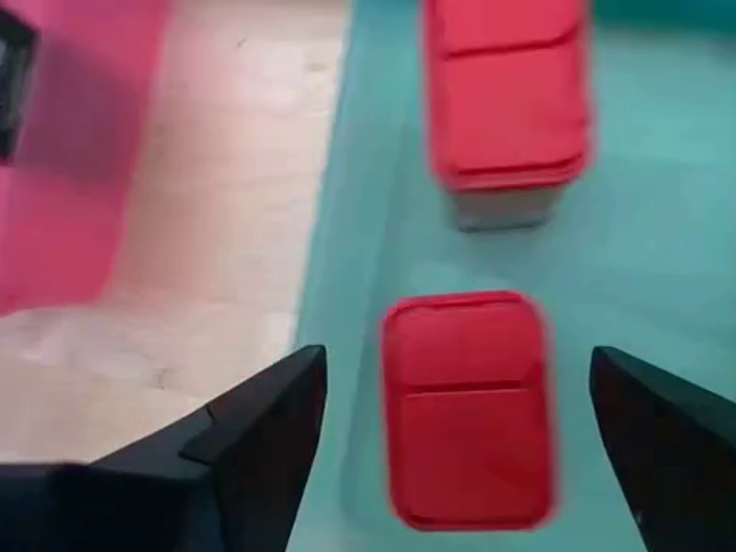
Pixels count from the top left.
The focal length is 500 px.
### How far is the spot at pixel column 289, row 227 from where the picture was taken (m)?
0.240

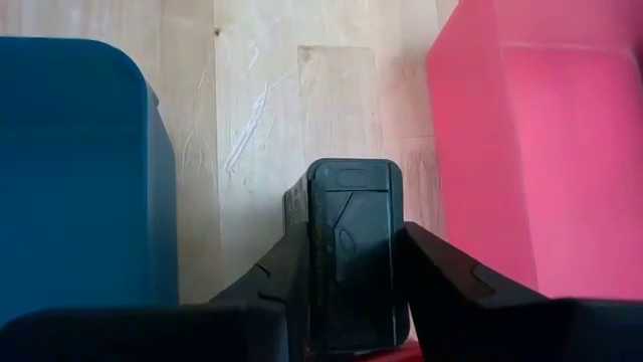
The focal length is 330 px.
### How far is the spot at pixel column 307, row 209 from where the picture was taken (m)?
0.101

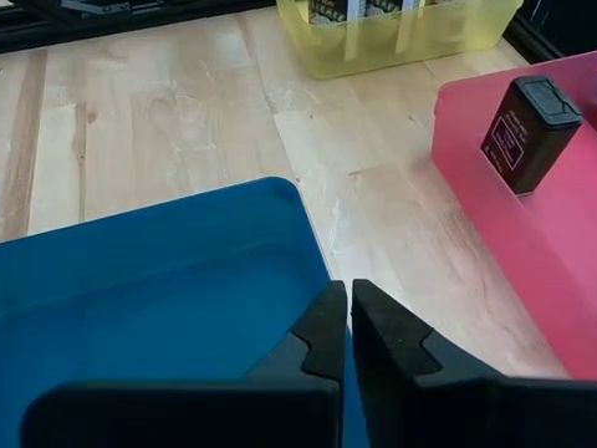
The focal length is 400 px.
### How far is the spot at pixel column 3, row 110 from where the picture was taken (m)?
0.439

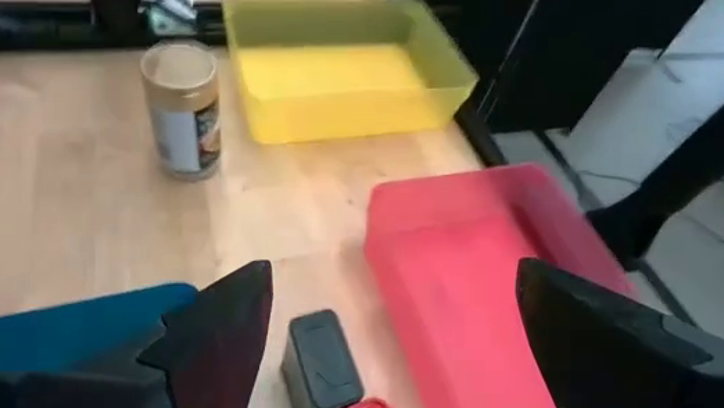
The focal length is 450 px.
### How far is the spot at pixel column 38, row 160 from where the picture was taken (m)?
0.399

